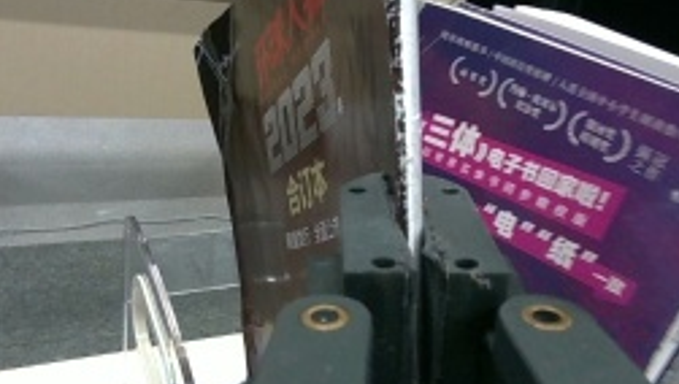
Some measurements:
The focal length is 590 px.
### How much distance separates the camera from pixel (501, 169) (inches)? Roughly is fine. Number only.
11

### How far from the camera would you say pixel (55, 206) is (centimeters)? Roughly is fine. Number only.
168

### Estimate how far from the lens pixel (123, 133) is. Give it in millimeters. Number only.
2168

